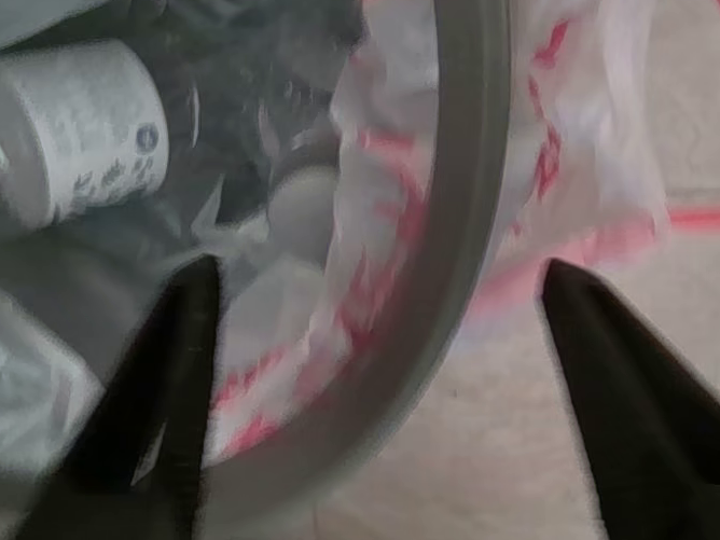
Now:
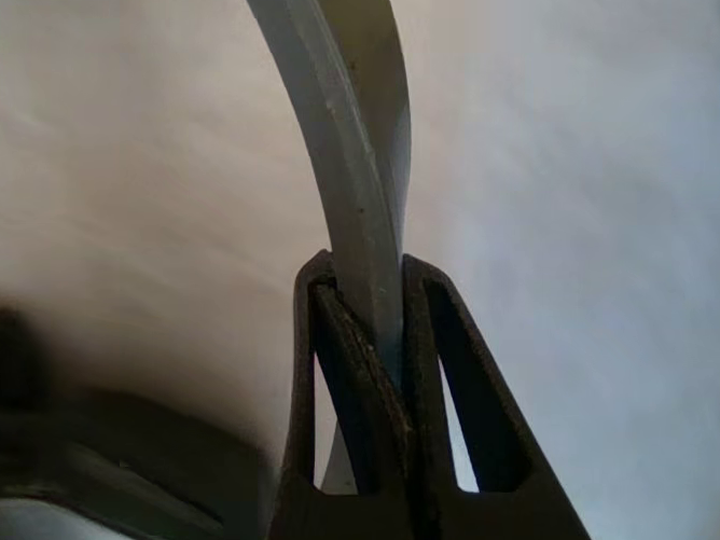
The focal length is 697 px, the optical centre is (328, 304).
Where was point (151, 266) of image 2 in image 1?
[368, 515]
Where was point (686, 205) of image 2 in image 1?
out of view
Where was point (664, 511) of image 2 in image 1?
out of view
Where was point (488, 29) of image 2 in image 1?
out of view
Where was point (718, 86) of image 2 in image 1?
out of view
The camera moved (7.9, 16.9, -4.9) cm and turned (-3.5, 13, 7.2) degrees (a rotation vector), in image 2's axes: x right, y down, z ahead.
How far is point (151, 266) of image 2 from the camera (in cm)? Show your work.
Same point in image 1: (368, 515)
Lens distortion: small
Without the rotation = (368, 515) rotated by (3.5, -13, -7.2) degrees = (233, 474)
Parallax in y = 474 - 266 = 208 px
Pixels from centre = 474 - 304 = 170 px
Depth = (focal length · move down - pixels from centre · move ahead) / parallax = (697 · 16.9 - 170 · (-4.9)) / 208 = (11779.3 - (-833)) / 208 = 12612.3 / 208 = 60.6 cm
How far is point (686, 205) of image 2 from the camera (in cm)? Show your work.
Same point in image 1: out of view, so can't triangulate
Estimated depth ≈ 60.9 cm
